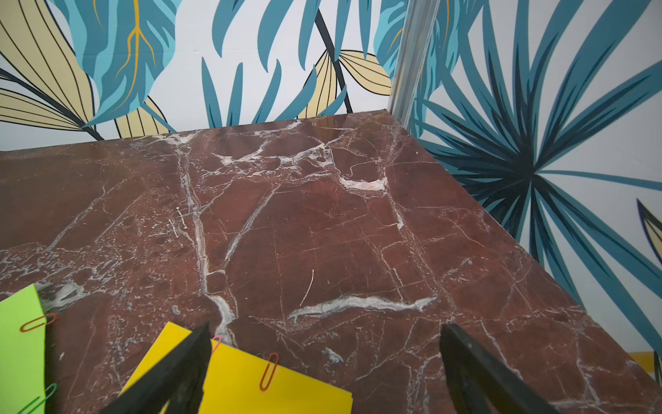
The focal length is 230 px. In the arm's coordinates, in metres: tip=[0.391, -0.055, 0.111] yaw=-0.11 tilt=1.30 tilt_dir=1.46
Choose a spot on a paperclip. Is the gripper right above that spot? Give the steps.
Paperclip: pixel (263, 388)
Where the gripper would land: (321, 394)
Gap right in the image ≈ -0.040 m
Gap up in the image ≈ 0.002 m
Image right, in the arm's axes = (cos(yaw), sin(yaw)) = (cos(-0.11), sin(-0.11)) = (0.994, -0.110)
Image up, in the arm's axes = (-sin(yaw), cos(yaw)) = (0.110, 0.994)
Move = gap right * image right + gap up * image up = -0.040 * (0.994, -0.110) + 0.002 * (0.110, 0.994) = (-0.040, 0.006) m
Goal = tip + move = (0.391, -0.055) + (-0.040, 0.006) = (0.351, -0.049) m
Length of the move = sqrt((-0.040)^2 + 0.006^2) = 0.040 m
Lined up (within 0.02 m)? 0.040 >= 0.02, so no
